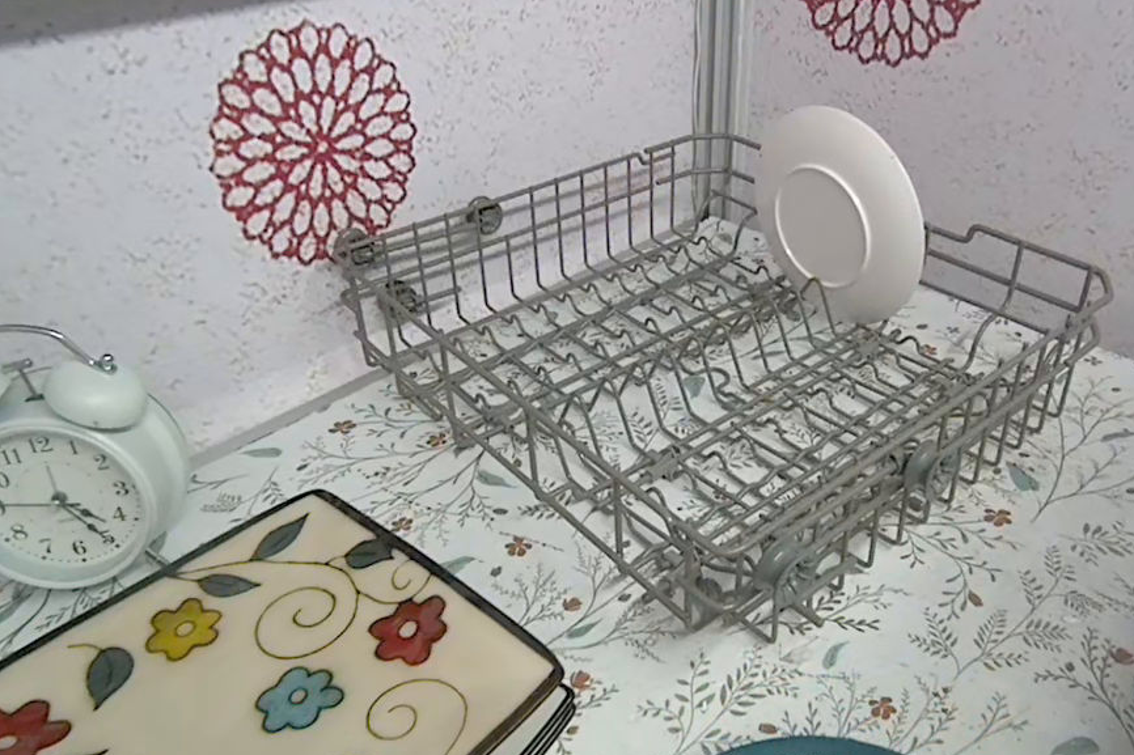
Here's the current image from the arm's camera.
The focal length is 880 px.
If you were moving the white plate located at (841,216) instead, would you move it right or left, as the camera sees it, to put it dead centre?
left
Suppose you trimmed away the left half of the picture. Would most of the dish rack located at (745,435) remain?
yes
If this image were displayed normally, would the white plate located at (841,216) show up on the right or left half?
right
